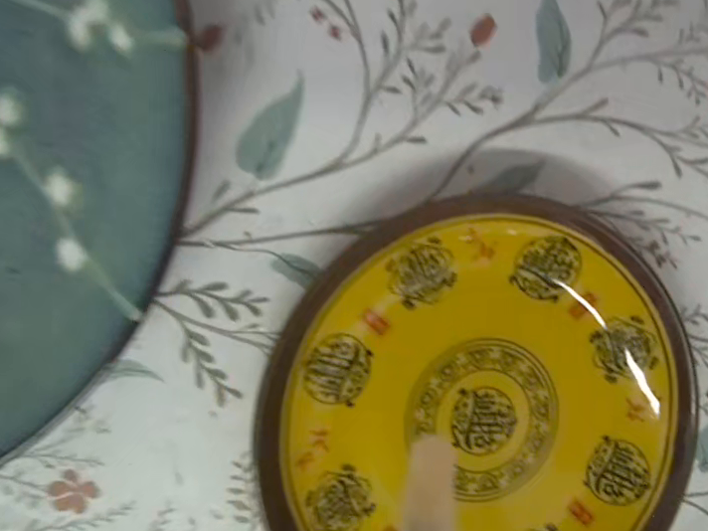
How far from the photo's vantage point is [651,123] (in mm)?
229

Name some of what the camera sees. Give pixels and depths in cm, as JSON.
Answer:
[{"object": "small yellow patterned plate", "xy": [555, 330], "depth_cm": 23.0}]

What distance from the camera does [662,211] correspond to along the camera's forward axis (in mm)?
233

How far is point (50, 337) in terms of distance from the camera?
0.649 feet

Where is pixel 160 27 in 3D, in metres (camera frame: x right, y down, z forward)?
(-0.049, -0.058, 0.185)

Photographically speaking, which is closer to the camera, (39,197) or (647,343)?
(39,197)

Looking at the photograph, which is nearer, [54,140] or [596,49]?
[54,140]

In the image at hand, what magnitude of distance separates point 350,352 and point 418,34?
9.9 cm

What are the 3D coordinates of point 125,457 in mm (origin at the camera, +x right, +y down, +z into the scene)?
(-72, 59, 224)

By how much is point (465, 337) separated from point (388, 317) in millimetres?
28

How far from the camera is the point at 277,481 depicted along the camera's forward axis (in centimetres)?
21.7

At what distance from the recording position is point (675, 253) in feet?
0.77

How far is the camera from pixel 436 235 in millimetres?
215

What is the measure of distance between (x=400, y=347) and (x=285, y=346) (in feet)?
0.13

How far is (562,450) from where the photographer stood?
23.7cm

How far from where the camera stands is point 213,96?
0.699ft

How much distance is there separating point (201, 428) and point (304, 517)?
0.145 feet
